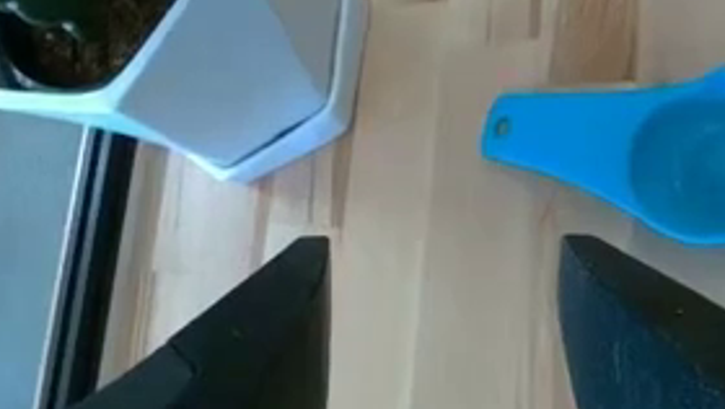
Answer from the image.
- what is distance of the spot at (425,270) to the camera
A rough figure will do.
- 0.38 m.
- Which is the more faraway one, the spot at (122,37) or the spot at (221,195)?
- The spot at (221,195) lies farther out.
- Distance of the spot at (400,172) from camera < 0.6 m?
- Yes.
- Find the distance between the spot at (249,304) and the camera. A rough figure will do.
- That's 0.08 m.
